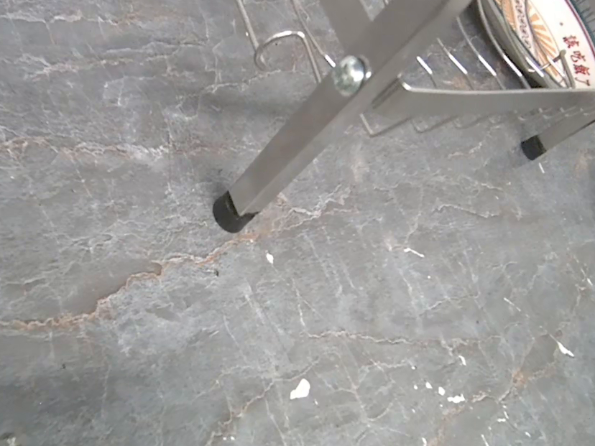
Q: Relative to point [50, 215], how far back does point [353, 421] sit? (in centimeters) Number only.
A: 5.1
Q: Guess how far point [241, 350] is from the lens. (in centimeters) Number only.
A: 18.4
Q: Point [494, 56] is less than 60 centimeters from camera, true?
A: yes
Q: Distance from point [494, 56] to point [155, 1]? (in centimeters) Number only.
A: 32.4
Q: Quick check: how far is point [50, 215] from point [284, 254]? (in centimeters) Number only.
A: 10.3
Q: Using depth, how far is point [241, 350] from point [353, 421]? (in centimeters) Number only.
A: 5.9
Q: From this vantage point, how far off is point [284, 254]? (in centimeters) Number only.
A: 22.1
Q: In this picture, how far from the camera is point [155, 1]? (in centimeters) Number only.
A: 23.3
